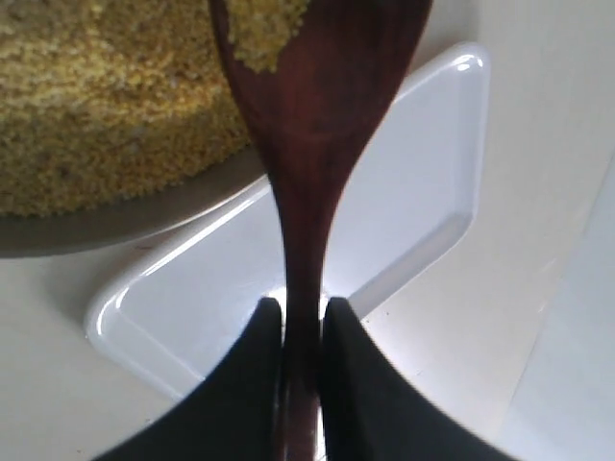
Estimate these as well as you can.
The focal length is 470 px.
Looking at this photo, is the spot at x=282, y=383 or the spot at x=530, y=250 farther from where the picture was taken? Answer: Between the spot at x=282, y=383 and the spot at x=530, y=250, the object deeper in the scene is the spot at x=530, y=250.
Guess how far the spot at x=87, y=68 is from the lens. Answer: The spot at x=87, y=68 sits 10.1 cm from the camera.
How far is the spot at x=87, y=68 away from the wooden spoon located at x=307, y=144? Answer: Between the spot at x=87, y=68 and the wooden spoon located at x=307, y=144, the distance is 5.0 cm.
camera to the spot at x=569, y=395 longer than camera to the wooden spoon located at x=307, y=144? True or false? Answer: True.
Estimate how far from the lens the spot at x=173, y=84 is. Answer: The scene depth at the spot at x=173, y=84 is 11.3 cm.
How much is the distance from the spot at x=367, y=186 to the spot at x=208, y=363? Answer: A straight line from the spot at x=367, y=186 to the spot at x=208, y=363 would be 15.1 cm long.
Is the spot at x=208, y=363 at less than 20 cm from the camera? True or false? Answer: False.
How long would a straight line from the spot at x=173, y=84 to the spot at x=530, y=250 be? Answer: The real-world distance between the spot at x=173, y=84 and the spot at x=530, y=250 is approximately 55.2 cm.
